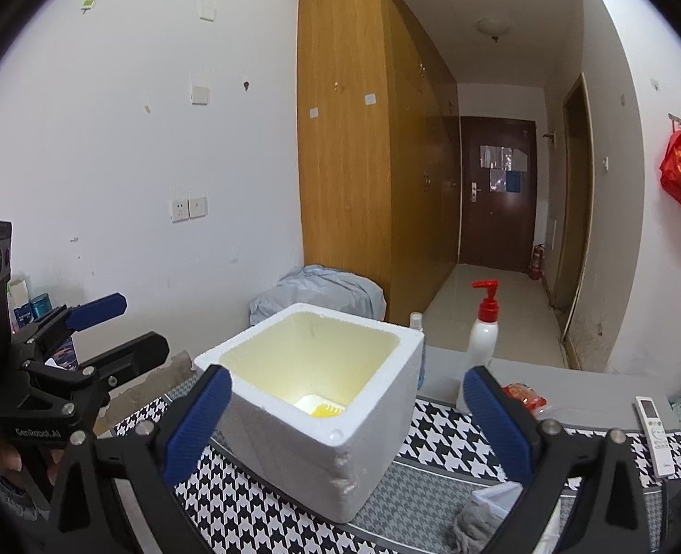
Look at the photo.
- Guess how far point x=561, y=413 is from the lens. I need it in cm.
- About 30.3 centimetres.
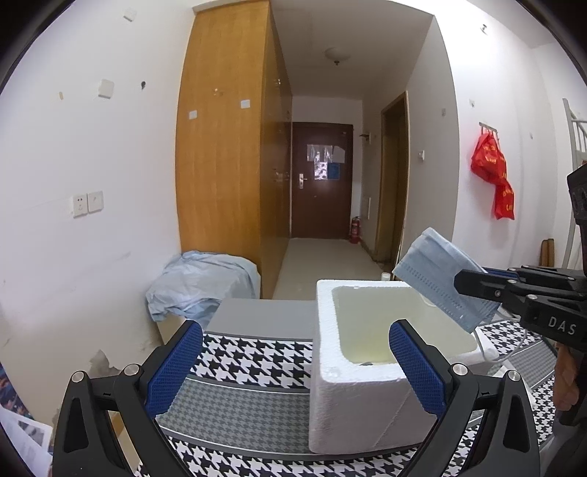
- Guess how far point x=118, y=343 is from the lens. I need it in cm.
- About 78.3 centimetres.
